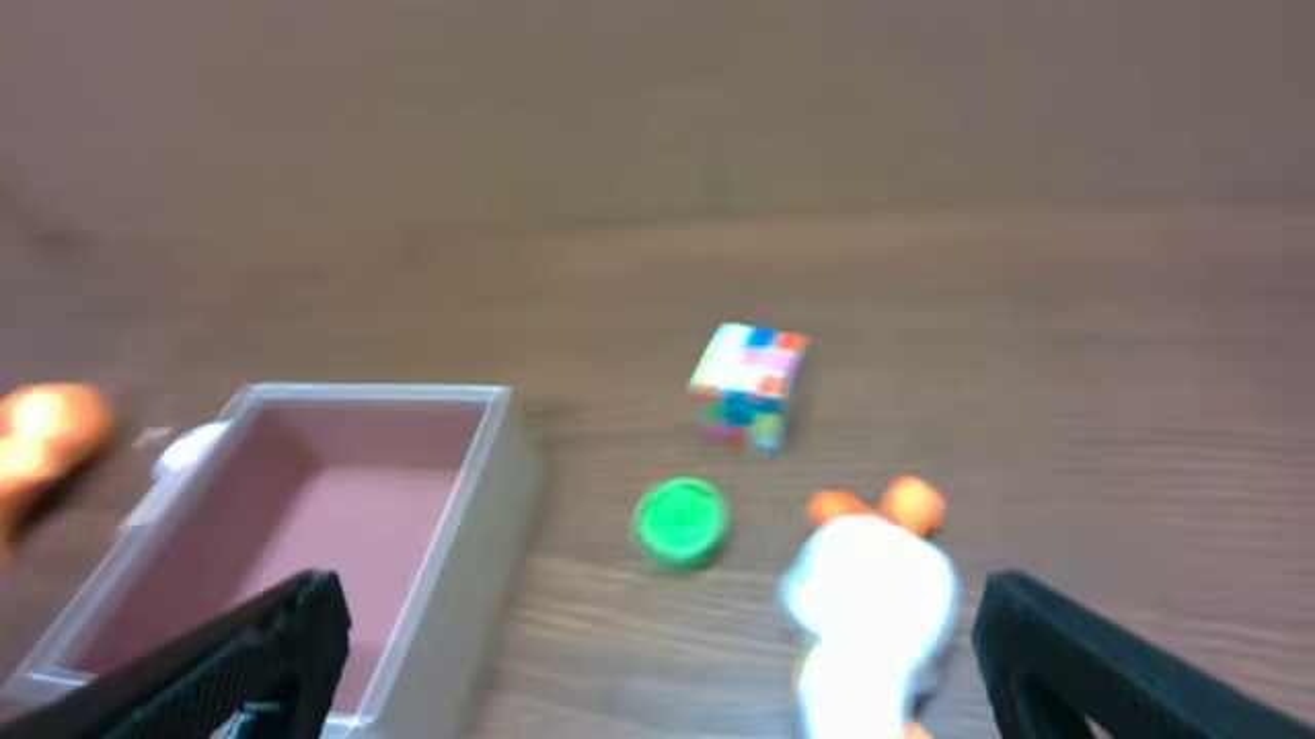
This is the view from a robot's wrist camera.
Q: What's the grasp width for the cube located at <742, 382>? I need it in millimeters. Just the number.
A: 62
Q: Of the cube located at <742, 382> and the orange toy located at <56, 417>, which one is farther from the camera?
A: orange toy
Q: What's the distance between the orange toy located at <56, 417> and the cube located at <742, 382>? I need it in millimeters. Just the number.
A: 541
